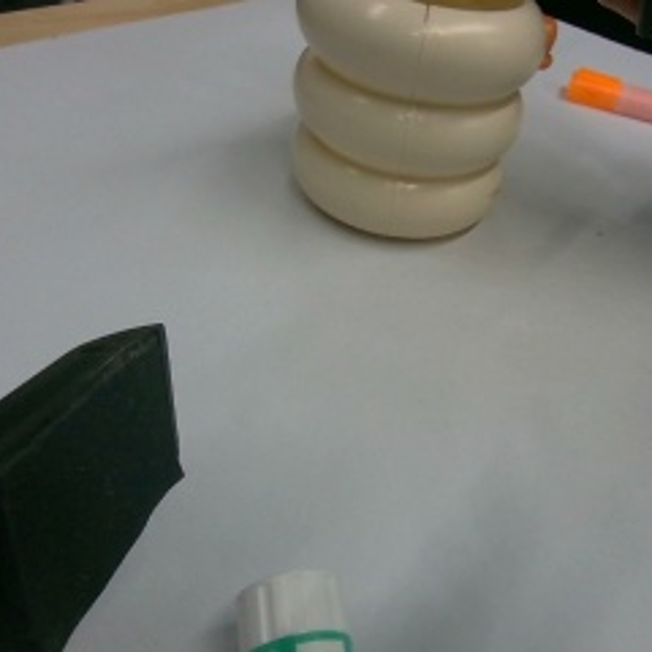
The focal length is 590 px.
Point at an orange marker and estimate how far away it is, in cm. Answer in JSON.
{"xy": [596, 88], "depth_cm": 42.2}
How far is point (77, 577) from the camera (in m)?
0.07
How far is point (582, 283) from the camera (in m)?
0.27
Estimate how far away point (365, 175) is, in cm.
24.9
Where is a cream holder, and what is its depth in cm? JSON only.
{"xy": [414, 71], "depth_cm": 21.4}
